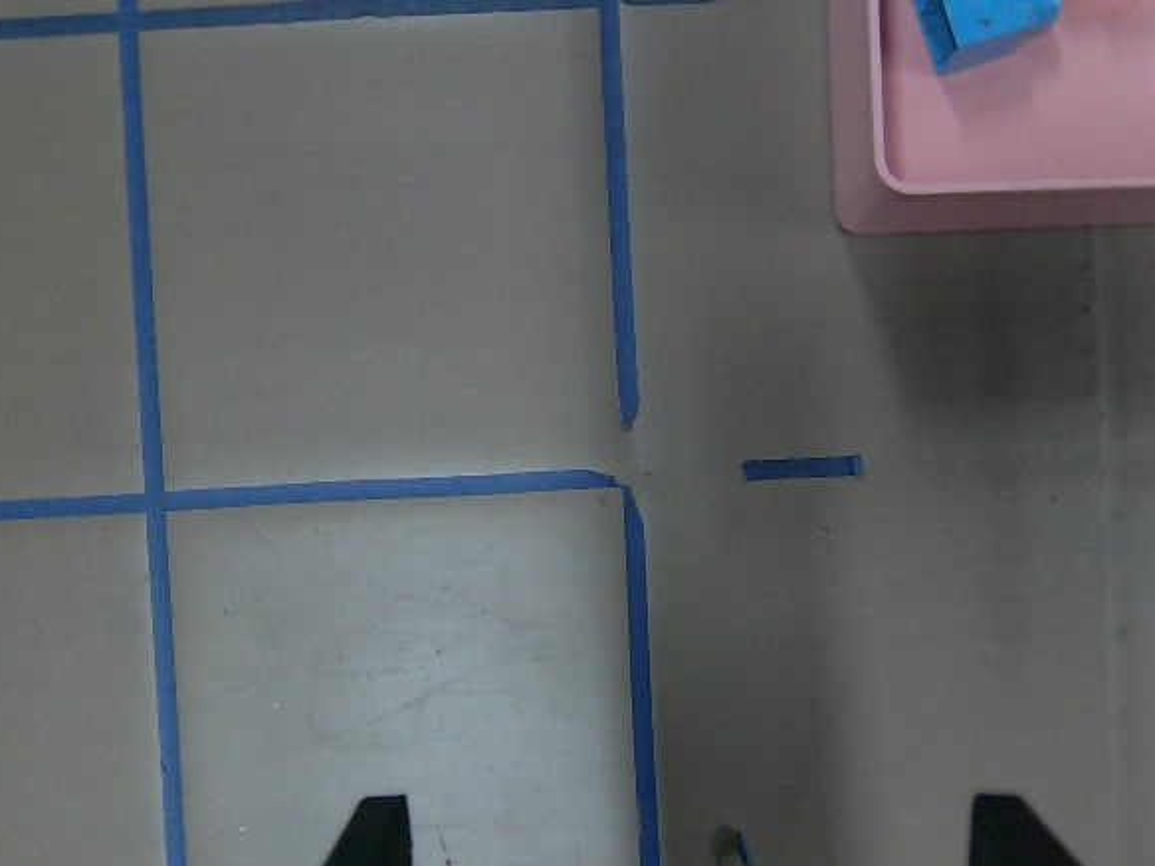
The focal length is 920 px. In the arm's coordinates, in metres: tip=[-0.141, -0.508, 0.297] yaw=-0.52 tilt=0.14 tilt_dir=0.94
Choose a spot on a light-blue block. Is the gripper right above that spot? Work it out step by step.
Light-blue block: pixel (965, 30)
Spot straight below the gripper: (647, 606)
Offset right in the image: about 0.152 m
Offset up in the image: about 0.267 m
Image right, in the arm's axes = (cos(yaw), sin(yaw)) = (cos(-0.52), sin(-0.52)) = (0.868, -0.497)
Image up, in the arm's axes = (-sin(yaw), cos(yaw)) = (0.497, 0.868)
Move = offset right * image right + offset up * image up = 0.152 * (0.868, -0.497) + 0.267 * (0.497, 0.868) = (0.265, 0.156) m
New position = tip + move = (-0.141, -0.508) + (0.265, 0.156) = (0.124, -0.352) m
Length of the move = sqrt(0.265^2 + 0.156^2) = 0.308 m
Lined up (within 0.02 m)? 0.308 >= 0.02, so no
